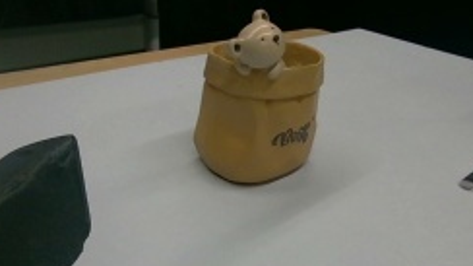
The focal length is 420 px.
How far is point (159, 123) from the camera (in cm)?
35.0
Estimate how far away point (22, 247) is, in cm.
6.6
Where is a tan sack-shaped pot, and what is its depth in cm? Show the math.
Location: (254, 131)
Endpoints: (202, 103), (314, 119)
Size in the image = √((314 − 202)² + (119 − 103)²) = 113 px
True size ≈ 7.3 cm
Distance from the camera = focal length × true size ÷ size in the image = 420 × 7.3 ÷ 113 = 27.1 cm
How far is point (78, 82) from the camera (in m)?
0.414
